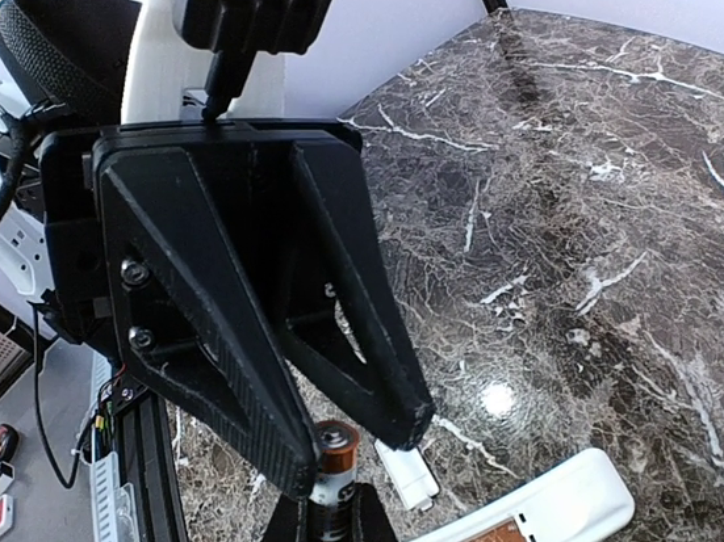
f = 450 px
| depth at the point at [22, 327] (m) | 0.62 |
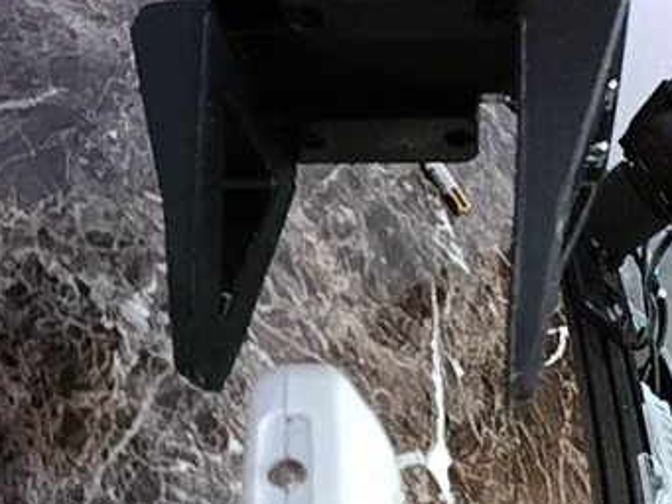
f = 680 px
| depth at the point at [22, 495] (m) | 0.15 |
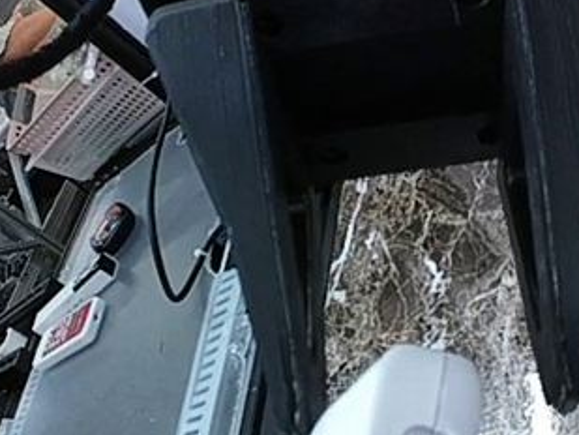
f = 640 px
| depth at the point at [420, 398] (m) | 0.07 |
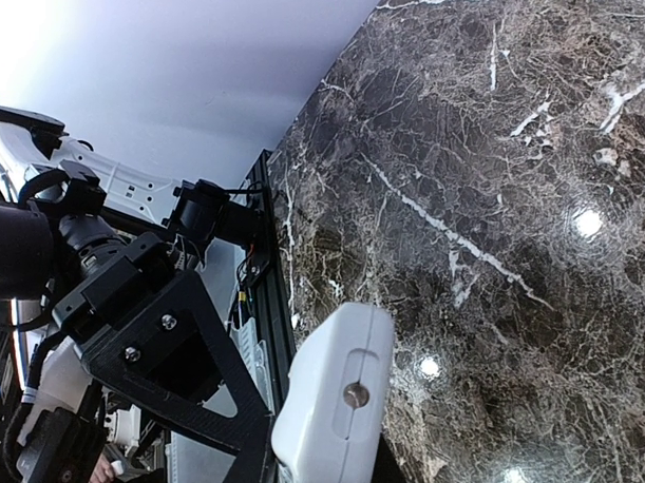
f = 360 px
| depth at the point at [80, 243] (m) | 0.19 |
